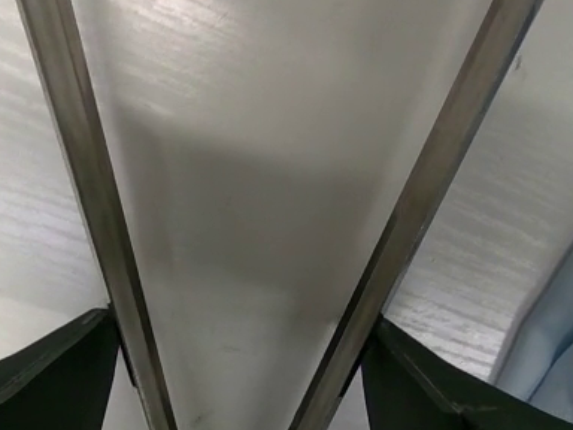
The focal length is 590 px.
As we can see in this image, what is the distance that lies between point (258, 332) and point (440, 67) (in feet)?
0.251

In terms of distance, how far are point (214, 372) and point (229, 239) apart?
0.039m

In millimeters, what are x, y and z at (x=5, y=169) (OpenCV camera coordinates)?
(-65, -11, 134)

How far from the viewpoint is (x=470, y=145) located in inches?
5.25

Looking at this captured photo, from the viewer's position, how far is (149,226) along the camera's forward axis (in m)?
0.140

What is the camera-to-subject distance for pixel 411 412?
0.099 metres

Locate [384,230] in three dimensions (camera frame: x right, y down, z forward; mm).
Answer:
(23, 4, 140)

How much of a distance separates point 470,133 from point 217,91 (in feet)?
0.184

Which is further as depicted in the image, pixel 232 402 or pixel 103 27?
pixel 232 402

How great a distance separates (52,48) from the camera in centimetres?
12.3

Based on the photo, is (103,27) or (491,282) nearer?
(103,27)

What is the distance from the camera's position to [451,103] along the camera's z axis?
130mm

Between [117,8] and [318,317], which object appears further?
[318,317]

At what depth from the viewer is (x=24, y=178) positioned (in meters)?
0.135

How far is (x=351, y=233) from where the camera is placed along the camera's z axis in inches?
5.55

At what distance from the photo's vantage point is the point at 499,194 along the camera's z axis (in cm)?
13.8

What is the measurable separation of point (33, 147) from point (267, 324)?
2.79 inches

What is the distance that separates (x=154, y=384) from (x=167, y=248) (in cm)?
3.9

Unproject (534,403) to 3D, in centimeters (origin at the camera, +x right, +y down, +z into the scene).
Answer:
(6.4, 4.9, 14.9)

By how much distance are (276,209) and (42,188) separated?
55mm

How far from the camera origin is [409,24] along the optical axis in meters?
0.124
